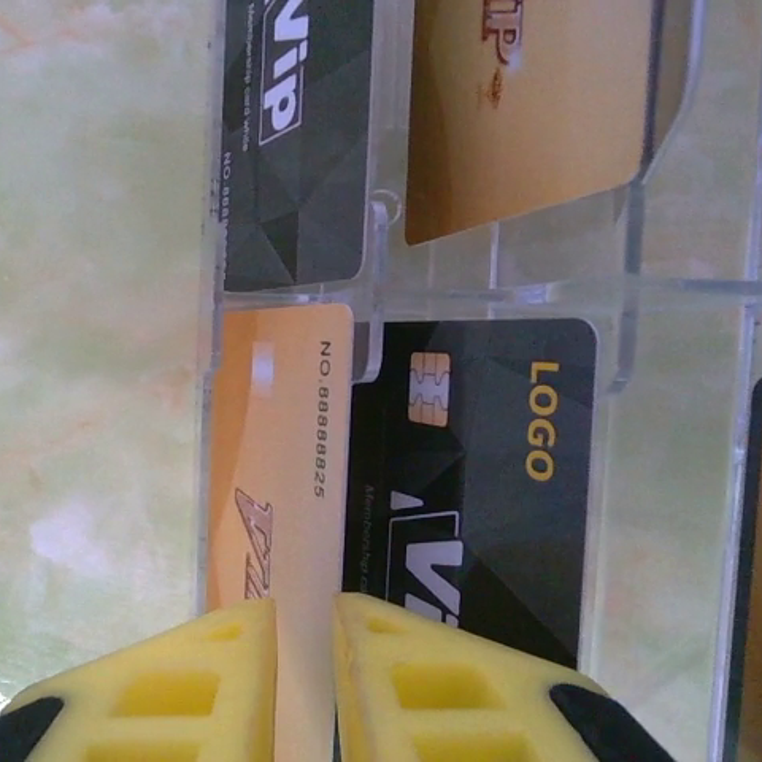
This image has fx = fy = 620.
Compared with the jaws, the black VIP card at (469, 469) is further to the right in the image.
To place the orange-gold card at (281, 384) at the black VIP card at (469, 469), the robot would have to move it horizontally to the right in the image.
